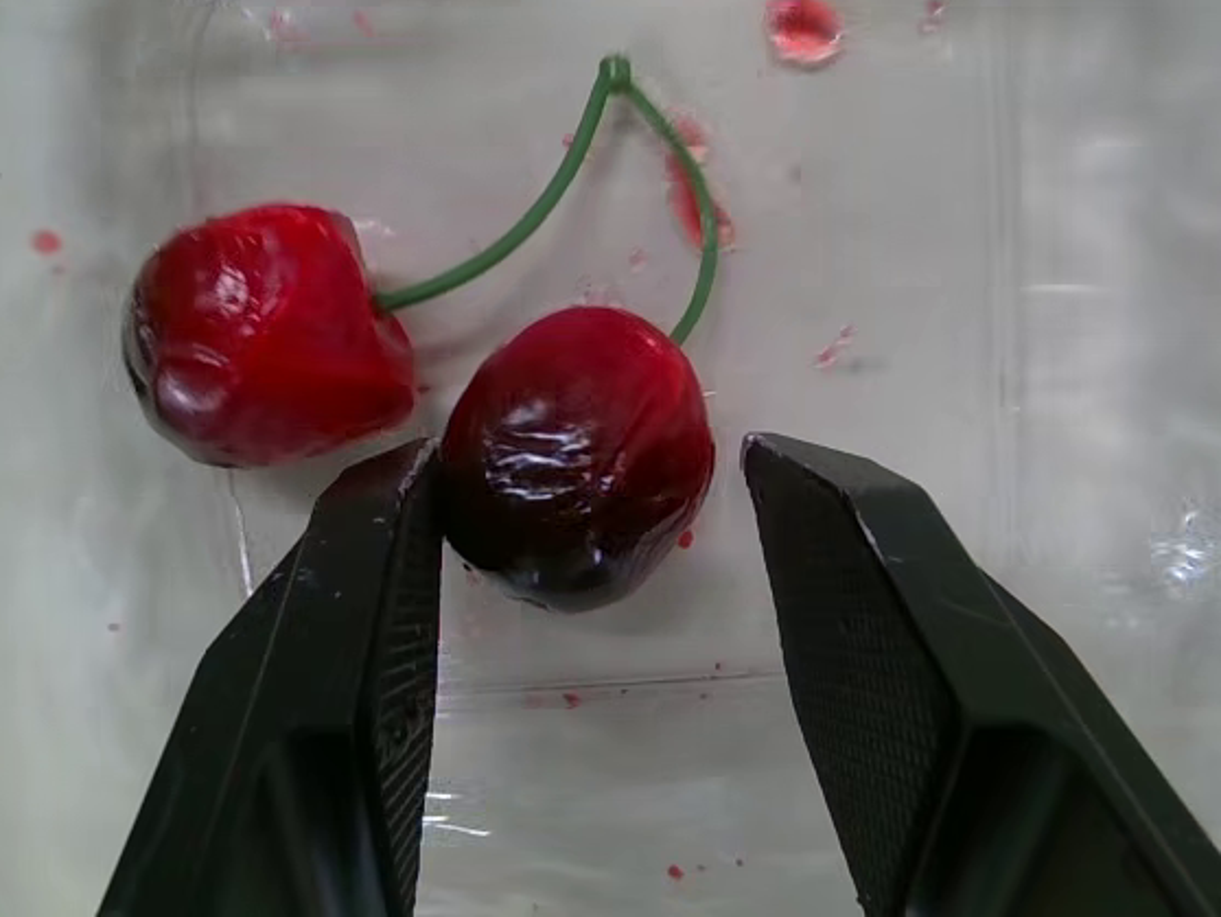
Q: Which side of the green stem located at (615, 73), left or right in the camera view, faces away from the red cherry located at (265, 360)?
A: Right
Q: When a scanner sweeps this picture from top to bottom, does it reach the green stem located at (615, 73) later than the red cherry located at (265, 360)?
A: No
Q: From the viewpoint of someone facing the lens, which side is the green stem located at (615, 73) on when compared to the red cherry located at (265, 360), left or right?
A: Left
